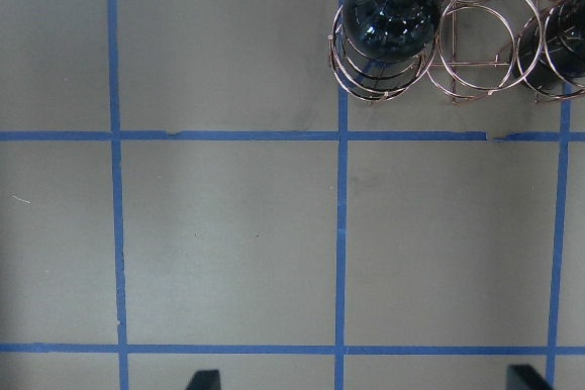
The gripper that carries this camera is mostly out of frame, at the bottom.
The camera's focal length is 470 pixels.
How far forward until the jaws are level with the basket near (475, 54)? (in cm) Roughly is fine.
Answer: 36
Must the jaws be moved left so they line up with the basket near (475, 54)? (Y/N)
Answer: N
Which way in the onboard image, up or down, gets the tool pointing at the basket near (475, 54)?
Answer: up
